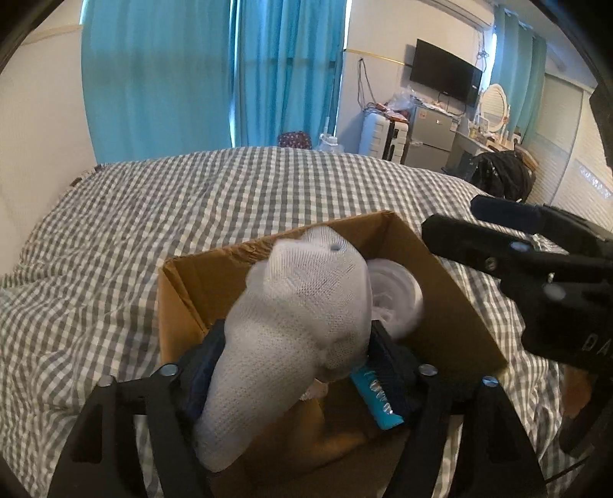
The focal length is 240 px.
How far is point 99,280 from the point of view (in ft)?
0.748

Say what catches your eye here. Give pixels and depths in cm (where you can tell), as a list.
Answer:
- open cardboard box (456, 307): 15.1 cm
- suitcase (379, 138): 138.3 cm
- white mesh sock (291, 318)
- wall television (444, 74)
- small fridge (431, 138): 135.5 cm

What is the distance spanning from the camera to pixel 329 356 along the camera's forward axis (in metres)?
0.083

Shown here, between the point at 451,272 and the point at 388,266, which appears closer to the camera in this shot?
the point at 388,266

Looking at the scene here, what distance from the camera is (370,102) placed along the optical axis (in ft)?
5.001

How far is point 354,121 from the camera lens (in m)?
1.659

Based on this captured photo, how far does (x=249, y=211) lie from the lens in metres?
0.332

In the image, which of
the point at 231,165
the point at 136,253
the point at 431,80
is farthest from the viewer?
the point at 431,80

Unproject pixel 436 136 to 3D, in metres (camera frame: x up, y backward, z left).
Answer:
(0.929, -1.335, -1.026)

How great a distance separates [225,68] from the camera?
1230 mm

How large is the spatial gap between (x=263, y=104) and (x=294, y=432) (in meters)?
2.093

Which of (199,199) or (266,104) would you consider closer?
(199,199)

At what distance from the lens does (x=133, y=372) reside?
0.169 metres

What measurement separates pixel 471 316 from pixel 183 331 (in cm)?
21.3

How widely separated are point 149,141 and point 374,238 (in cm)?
98.2

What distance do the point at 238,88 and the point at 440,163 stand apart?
1.722 m

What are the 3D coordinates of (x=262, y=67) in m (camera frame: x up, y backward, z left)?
(1.560, -1.405, 0.279)

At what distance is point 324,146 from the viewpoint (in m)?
1.349
